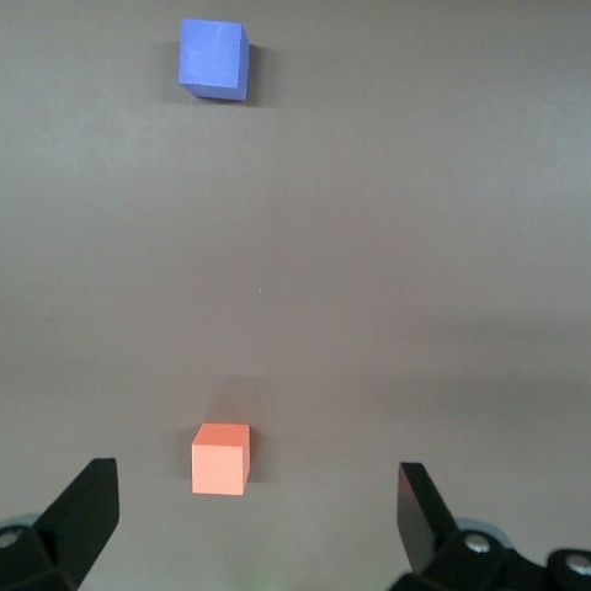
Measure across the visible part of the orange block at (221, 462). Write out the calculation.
Actual size ≈ 8.3 cm
Opposite edges: (221, 422), (221, 494)
Size in pixels = 494 - 422 = 72 px
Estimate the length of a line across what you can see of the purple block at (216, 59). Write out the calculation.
Actual size ≈ 7.4 cm
Opposite edges: (178, 57), (249, 62)
Size in pixels = √((249 - 178)² + (62 - 57)²) = 71 px
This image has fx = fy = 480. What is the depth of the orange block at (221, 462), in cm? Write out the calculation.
Depth = focal length · actual size / size in pixels = 480 · 8.3 / 72 = 55.3 cm
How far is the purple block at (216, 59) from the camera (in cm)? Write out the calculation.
Depth = focal length · actual size / size in pixels = 480 · 7.4 / 71 = 50.0 cm
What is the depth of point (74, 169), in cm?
54.5
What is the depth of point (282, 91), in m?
0.52
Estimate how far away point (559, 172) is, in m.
0.53
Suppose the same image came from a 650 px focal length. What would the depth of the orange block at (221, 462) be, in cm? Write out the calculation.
Depth = focal length · actual size / size in pixels = 650 · 8.3 / 72 = 74.9 cm
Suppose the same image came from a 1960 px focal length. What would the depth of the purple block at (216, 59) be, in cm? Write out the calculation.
Depth = focal length · actual size / size in pixels = 1960 · 7.4 / 71 = 204.3 cm
